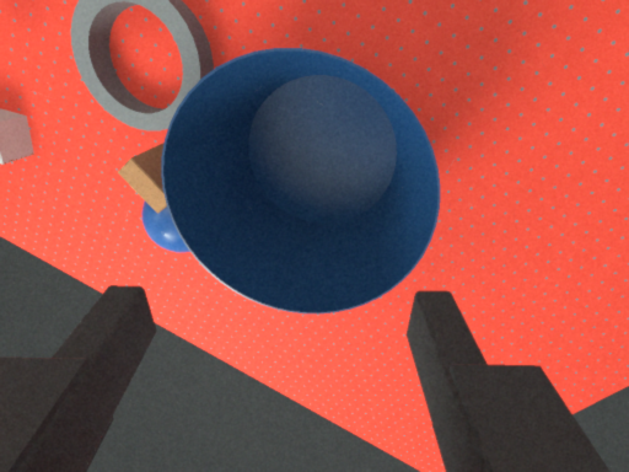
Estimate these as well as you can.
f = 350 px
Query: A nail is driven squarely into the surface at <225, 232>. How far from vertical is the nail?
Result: roughly 80 deg
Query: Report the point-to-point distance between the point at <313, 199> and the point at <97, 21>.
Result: roughly 21 centimetres
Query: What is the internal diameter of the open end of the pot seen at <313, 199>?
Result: roughly 16 centimetres
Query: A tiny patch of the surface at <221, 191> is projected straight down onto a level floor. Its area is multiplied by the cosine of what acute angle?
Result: roughly 79 deg
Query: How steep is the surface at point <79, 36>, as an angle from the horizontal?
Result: roughly 0 deg
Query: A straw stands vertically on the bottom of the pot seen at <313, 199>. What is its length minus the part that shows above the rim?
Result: roughly 10 centimetres
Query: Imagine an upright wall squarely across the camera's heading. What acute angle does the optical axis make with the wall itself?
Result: roughly 31 deg
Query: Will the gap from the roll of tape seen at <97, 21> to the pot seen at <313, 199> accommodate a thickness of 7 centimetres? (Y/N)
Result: N
